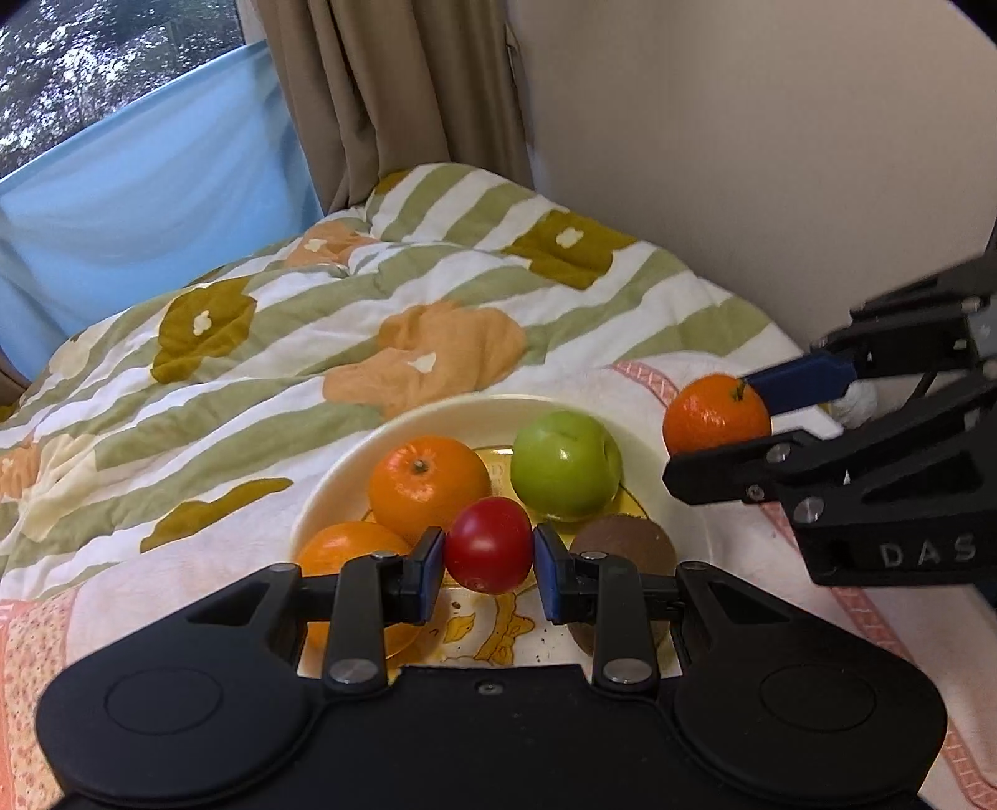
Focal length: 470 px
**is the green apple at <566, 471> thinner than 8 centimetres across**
Yes.

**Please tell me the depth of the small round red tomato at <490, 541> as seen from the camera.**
14.7 centimetres.

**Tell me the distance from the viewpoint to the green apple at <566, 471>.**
20.5 centimetres.

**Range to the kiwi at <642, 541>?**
18.0 centimetres.

